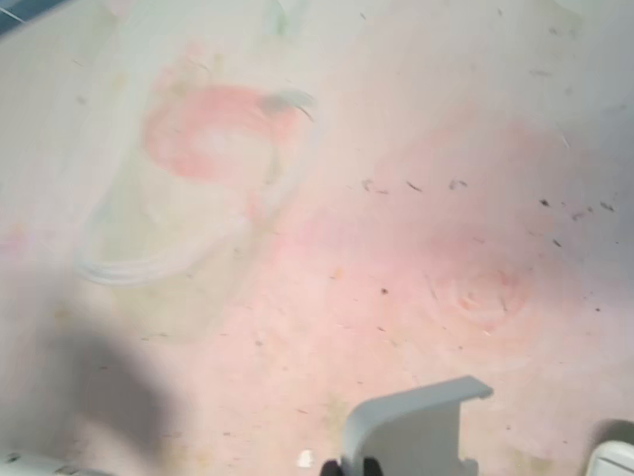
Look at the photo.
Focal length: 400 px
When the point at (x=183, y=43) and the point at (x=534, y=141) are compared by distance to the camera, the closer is the point at (x=534, y=141).
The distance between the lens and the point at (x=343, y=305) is 242 mm.
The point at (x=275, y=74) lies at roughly 304 mm from the camera.
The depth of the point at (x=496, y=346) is 193 mm.
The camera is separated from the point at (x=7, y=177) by 497 mm.
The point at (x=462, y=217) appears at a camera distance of 213 mm.
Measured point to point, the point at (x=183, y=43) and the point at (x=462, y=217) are 292 mm apart.
